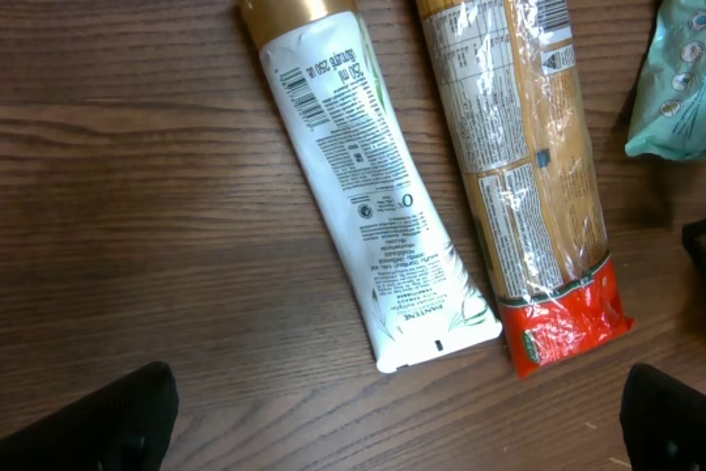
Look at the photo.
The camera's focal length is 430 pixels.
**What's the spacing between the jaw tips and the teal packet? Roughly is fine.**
29 centimeters

